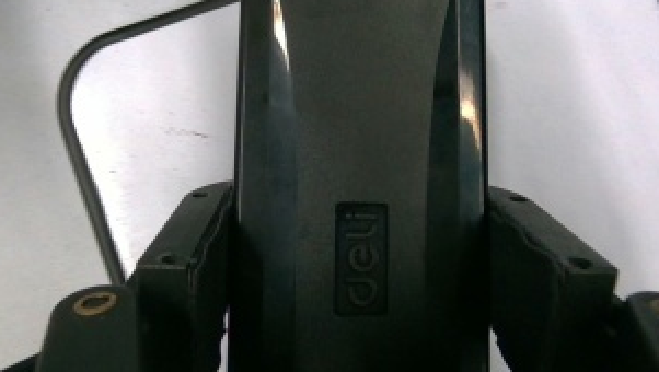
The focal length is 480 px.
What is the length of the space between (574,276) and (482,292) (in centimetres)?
1.9

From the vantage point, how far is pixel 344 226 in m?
0.079

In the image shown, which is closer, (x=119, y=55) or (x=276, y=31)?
(x=276, y=31)

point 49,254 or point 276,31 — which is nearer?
point 276,31

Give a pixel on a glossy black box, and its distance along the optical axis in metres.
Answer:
(355, 84), 0.081 metres

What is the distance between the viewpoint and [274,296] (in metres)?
0.078

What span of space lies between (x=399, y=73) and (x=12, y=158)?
9.9 cm

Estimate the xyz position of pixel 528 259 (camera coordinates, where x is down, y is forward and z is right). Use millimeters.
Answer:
(11, 71, 29)

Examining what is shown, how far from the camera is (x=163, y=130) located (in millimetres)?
117

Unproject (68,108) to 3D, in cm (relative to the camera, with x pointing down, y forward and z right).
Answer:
(-2.0, 11.5, -6.5)

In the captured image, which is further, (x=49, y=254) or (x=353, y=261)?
(x=49, y=254)

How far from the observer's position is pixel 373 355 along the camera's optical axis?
3.05 inches

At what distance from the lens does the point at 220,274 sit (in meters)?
0.075

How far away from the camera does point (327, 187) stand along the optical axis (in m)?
0.079

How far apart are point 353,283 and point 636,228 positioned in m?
0.090

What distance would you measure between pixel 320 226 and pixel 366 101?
0.022 meters

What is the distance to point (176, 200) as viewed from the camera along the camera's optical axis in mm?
115

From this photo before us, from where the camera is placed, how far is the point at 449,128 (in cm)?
8.1
